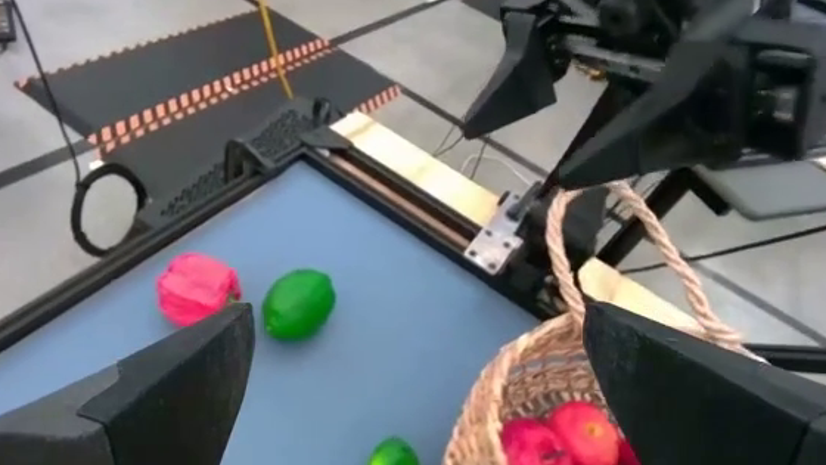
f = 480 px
Gripper needs to go left or right to reach the red apple at pixel (539, 458)? Use a full sentence. -> Relative to the gripper, the red apple at pixel (539, 458) is on the right.
Along the approach direction, how far must the gripper still advance to reach the red apple at pixel (539, 458)? A rough figure will do. Use a full sentence. -> The forward distance from the fingertips along the tool axis to the red apple at pixel (539, 458) is 228 millimetres.
